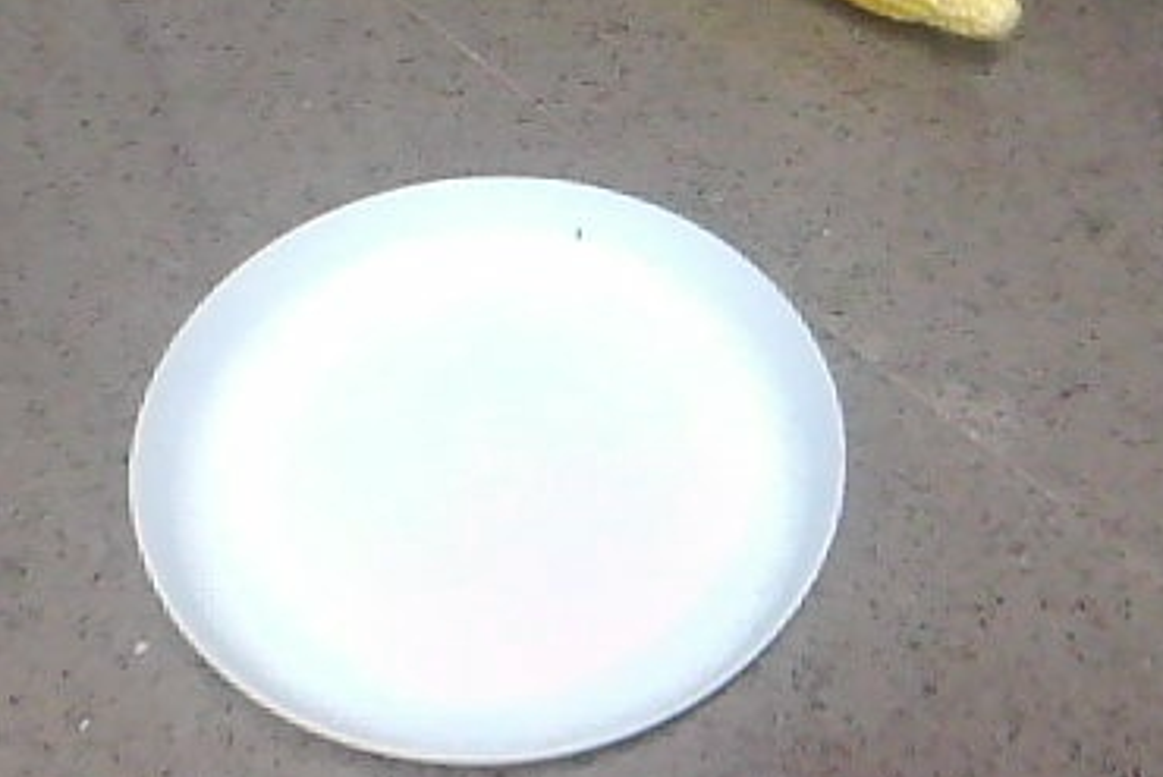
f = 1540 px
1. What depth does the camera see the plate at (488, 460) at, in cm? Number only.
41.5
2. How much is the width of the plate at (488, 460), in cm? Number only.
18.2
